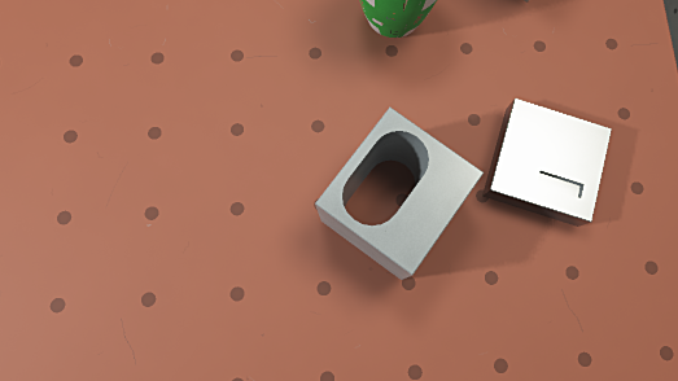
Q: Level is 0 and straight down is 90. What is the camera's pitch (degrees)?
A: 78
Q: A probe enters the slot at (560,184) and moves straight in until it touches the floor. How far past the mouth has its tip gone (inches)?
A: 0.2
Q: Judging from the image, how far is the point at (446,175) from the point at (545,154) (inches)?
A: 3.2
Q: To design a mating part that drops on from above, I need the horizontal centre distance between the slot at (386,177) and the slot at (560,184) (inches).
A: 4.2
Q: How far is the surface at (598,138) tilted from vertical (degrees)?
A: 90
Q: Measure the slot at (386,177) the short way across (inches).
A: 1.2
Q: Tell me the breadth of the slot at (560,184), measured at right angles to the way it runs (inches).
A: 0.4
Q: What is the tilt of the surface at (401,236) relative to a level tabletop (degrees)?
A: 0
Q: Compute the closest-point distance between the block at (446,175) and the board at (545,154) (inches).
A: 0.5
